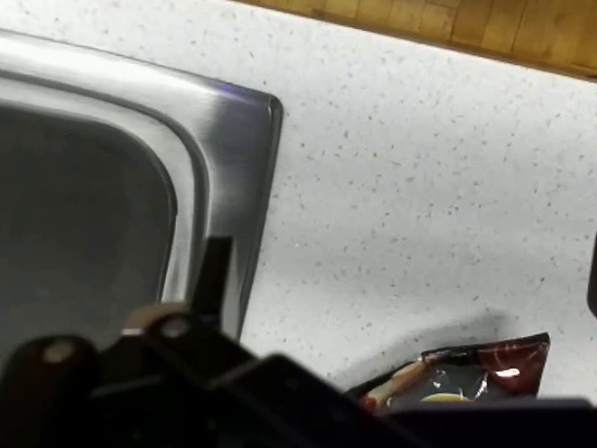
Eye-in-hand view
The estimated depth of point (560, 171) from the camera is 15 inches.
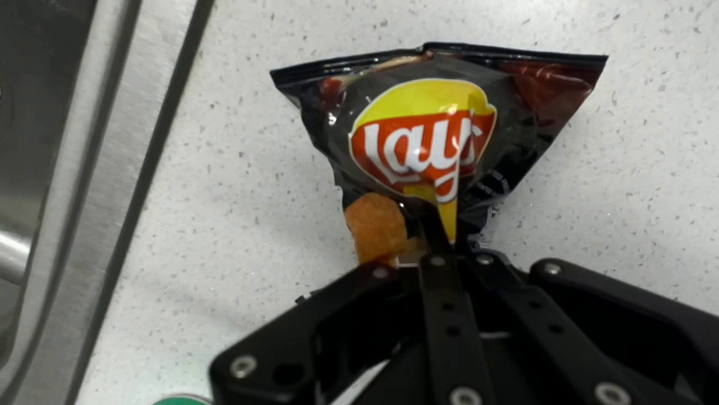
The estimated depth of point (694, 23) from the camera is 7 inches.
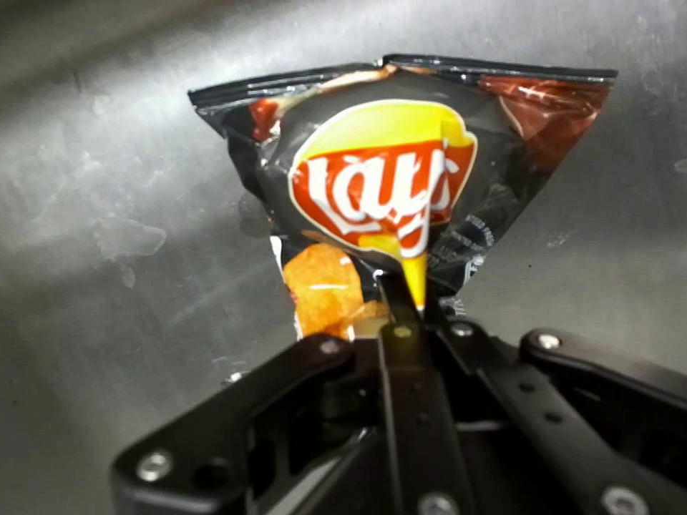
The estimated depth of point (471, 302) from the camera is 11 inches.
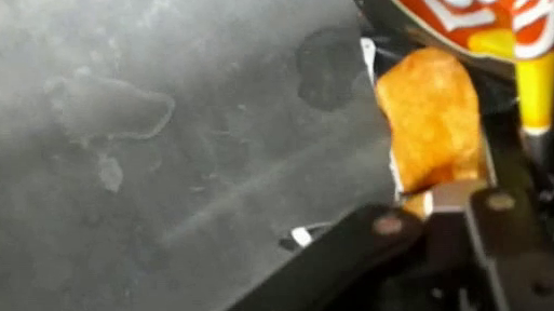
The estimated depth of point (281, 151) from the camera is 9 inches.
